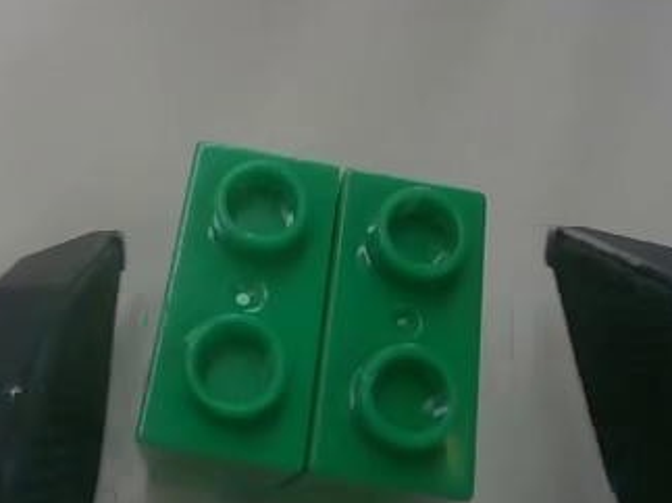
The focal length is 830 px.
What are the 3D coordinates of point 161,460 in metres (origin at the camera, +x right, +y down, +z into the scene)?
(-0.020, 0.024, 0.093)

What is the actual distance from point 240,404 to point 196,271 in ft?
0.05

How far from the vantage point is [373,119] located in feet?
0.42

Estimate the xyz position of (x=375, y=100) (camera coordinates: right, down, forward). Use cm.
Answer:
(0.6, -2.4, 12.8)

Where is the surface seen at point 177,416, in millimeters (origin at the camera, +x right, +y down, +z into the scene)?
(-16, 17, 82)

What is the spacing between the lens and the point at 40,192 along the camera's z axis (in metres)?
0.11

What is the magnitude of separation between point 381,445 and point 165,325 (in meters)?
0.03

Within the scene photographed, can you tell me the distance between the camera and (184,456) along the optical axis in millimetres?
85

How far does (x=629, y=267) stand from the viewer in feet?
0.29

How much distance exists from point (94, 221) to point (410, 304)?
0.157 feet

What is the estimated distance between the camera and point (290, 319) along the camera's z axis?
0.09 meters

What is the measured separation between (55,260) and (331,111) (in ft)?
0.17

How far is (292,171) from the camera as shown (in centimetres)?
9.3

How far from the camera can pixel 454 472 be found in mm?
84

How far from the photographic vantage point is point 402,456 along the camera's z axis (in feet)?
0.28

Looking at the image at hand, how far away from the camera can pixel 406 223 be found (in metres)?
0.10

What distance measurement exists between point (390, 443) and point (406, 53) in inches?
2.84
